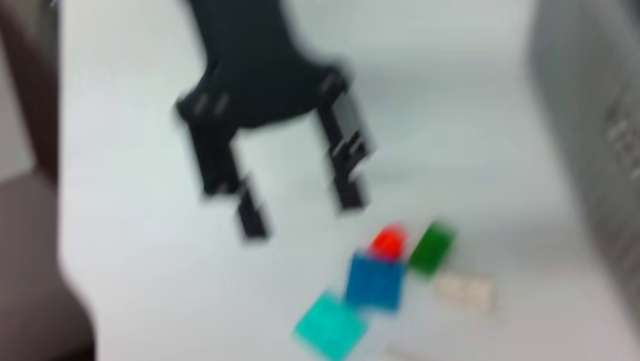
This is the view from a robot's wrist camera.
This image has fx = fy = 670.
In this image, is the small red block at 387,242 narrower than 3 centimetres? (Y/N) Y
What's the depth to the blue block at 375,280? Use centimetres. 38.4 centimetres
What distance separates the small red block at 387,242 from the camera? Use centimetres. 39.5 centimetres
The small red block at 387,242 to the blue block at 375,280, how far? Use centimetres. 2.4 centimetres
